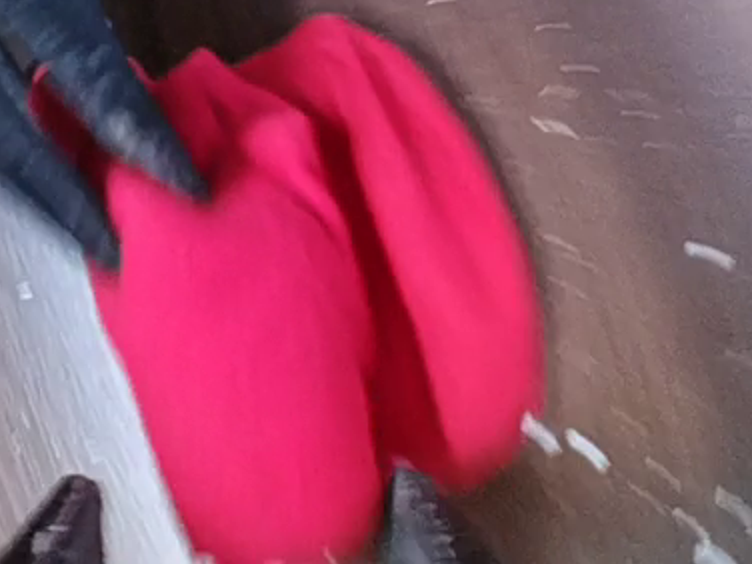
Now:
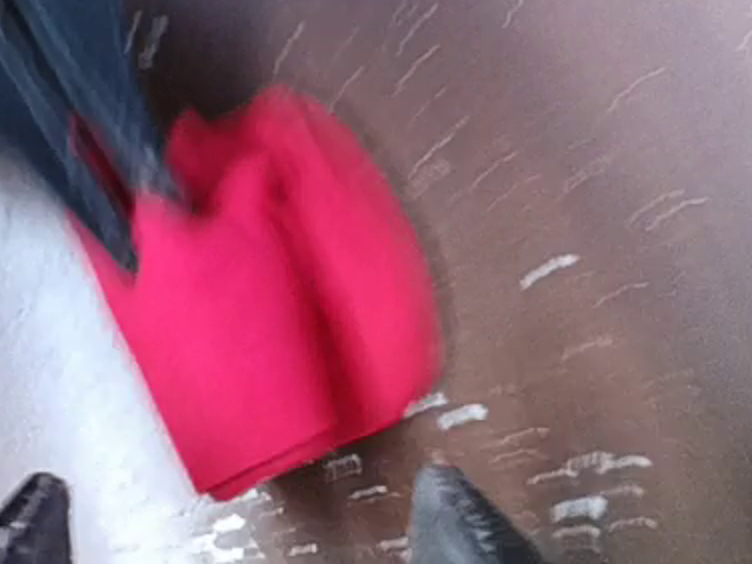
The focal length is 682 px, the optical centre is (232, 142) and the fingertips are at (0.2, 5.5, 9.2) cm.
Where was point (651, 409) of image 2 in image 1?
out of view
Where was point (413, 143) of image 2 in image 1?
[515, 86]
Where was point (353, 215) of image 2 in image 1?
[426, 185]
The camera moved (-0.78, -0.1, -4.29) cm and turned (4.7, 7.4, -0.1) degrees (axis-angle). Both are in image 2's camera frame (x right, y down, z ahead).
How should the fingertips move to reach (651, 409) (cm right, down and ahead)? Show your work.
In image 1: out of view, so can't triangulate
Estimated depth ≈ 13.6 cm
Right of the camera ≈ 10.2 cm
Down from the camera ≈ 6.5 cm
Offset = (right, down, depth) − fingertips = (10.2, 6.5, 13.6) − (0.2, 5.5, 9.2) = (10.0, 1.0, 4.4) cm
Between the fingers? no
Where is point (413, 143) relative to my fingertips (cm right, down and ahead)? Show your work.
In image 1: (515, 86)
Lens distortion: too large to triangulate
Estimated depth ≈ 16.7 cm
Right of the camera = (x − centre x) × depth / focal length = (413 − 232) × 16.7 / 682 = 4.4 cm
Down from the camera = (y − centre y) × depth / focal length = (143 − 142) × 16.7 / 682 = 0.0 cm
Offset = (right, down, depth) − fingertips = (4.4, 0.0, 16.7) − (0.2, 5.5, 9.2) = (4.2, -5.5, 7.5) cm
Between the fingers? no
